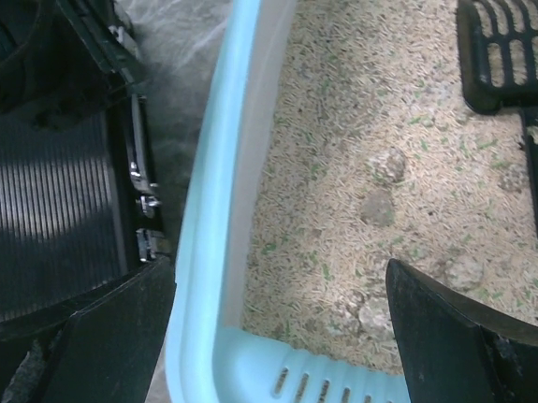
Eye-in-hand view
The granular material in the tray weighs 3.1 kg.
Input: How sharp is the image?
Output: Slightly soft and grainy
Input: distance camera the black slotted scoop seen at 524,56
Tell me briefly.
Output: Depth: 279mm.
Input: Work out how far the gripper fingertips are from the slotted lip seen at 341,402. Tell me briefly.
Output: Something like 116mm.
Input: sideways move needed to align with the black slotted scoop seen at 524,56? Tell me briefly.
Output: Close to 181mm right.
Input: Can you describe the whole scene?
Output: A light blue litter tray filled with beige granules, some of them clumped, sits on a grey surface, with a black slotted scoop at the upper right. To the left is a dark ribbed object with metal fittings along its edge. Two dark gripper fingers reach in from the bottom corners.
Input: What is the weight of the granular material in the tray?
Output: 3.1 kg
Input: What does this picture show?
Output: It shows a gripper's view of a pale blue tray of speckled litter with a black slotted scoop in it.
